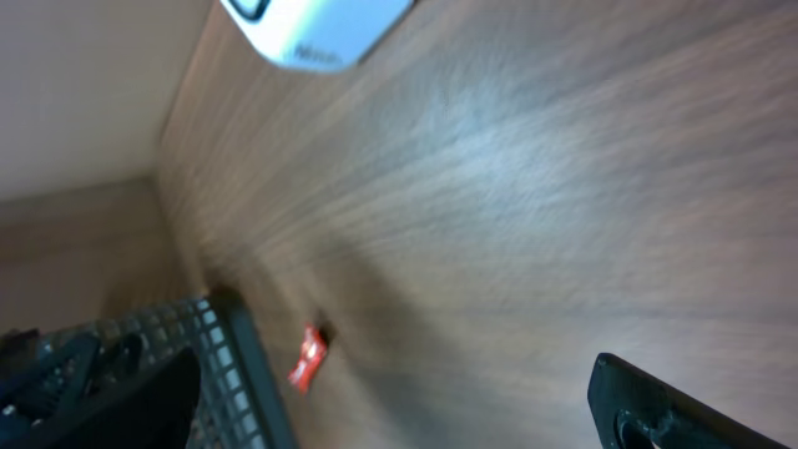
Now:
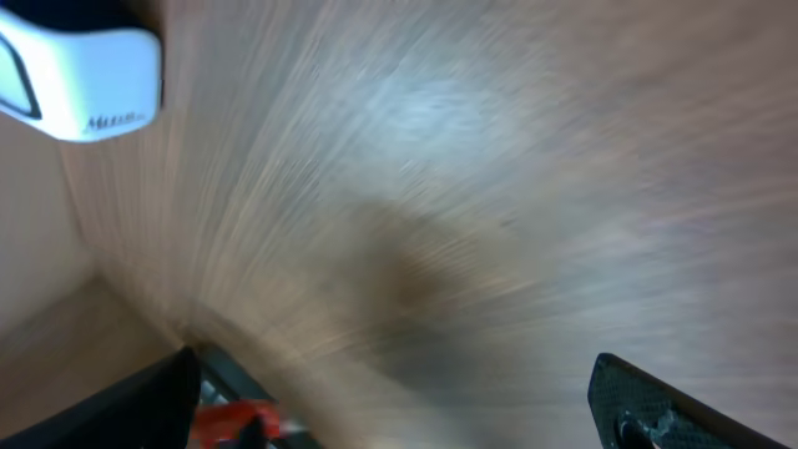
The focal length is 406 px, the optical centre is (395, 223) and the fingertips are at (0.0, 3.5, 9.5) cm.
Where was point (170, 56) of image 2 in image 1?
[412, 19]
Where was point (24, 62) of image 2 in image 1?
out of view
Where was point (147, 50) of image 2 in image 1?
[398, 5]
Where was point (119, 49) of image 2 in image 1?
out of view
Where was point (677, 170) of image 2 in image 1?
out of view
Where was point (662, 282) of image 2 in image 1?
out of view
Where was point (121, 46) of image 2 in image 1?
out of view
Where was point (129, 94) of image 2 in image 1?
[346, 37]
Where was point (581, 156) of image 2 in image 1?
out of view
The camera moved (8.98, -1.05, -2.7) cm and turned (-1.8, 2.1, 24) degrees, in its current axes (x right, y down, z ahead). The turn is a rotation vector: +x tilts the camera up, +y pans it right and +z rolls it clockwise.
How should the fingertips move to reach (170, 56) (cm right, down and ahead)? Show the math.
In image 1: (412, 19)
Lens distortion: small
With the camera's turn undone = (412, 19) rotated by (1.8, -2.1, -24) degrees = (309, 17)
Disparity in x = 309 - 170 = 139 px
Pixels from centre = 309 - 395 = -86 px
Depth = (focal length × move right - pixels from centre × move ahead) / disparity = (406 × 8.98 - (-86) × (-2.7)) / 139 = (3645.88 - 232.2) / 139 = 3413.68 / 139 = 24.6 cm
Right of the camera ≈ -13.8 cm
Down from the camera ≈ -10.2 cm
From the fingertips = (right, down, depth) - fingertips = (-13.8, -10.2, 24.6) - (0.0, 3.5, 9.5) = (-13.8, -13.7, 15.1) cm
Between the fingers? no
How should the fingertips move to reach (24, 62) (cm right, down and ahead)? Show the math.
In image 1: out of view, so can't triangulate
Estimated depth ≈ 20.4 cm
Right of the camera ≈ -18.8 cm
Down from the camera ≈ -8.1 cm
From the fingertips = (right, down, depth) - fingertips = (-18.8, -8.1, 20.4) - (0.0, 3.5, 9.5) = (-18.8, -11.6, 10.9) cm
Between the fingers? no
